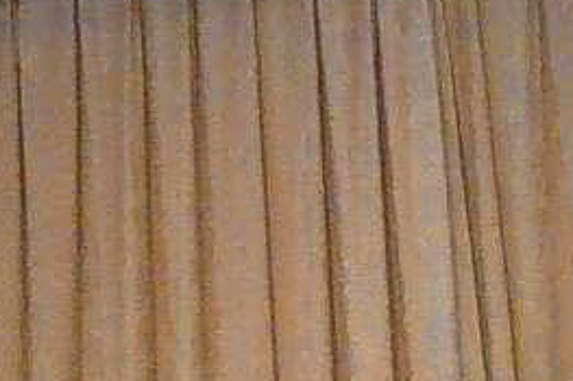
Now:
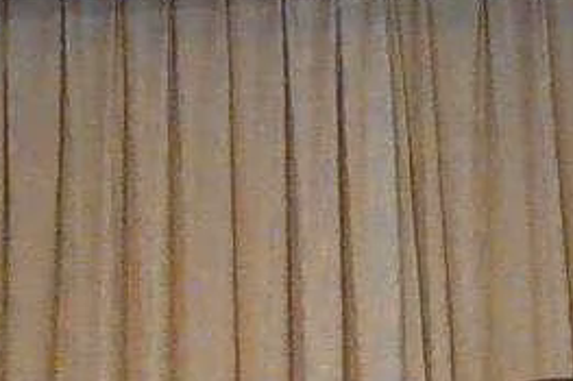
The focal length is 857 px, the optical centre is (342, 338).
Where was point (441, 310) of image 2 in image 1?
[499, 298]
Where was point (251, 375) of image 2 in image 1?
[291, 378]
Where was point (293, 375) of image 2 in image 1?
[336, 376]
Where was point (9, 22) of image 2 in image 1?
[21, 7]
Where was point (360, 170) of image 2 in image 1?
[403, 147]
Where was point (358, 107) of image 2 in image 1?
[398, 77]
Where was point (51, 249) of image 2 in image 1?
[71, 248]
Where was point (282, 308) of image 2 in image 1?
[322, 302]
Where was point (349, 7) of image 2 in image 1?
out of view
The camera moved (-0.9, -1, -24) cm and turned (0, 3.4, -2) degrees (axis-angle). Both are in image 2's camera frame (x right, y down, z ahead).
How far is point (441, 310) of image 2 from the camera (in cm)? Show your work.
In image 1: (499, 298)
Lens distortion: small
With the camera's turn undone = (499, 298) rotated by (0, -3.4, 2) degrees = (448, 303)
Shift in x = 448 - 441 = 7 px, too small to triangulate
Depth: about 247.5 cm
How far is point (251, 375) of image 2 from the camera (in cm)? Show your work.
In image 1: (291, 378)
Lens distortion: small
With the camera's turn undone = (291, 378) rotated by (0, -3.4, 2) degrees = (238, 376)
Shift in x = 238 - 251 = -13 px
Pixels from centre = 238 - 342 = -104 px
Depth = (focal length * move right - pixels from centre * move ahead) / shift = (857 * (-0.9) - (-104) * (-24)) / (-13) = (-771.3 - 2496) / (-13) = -3267.3 / (-13) = 251.3 cm
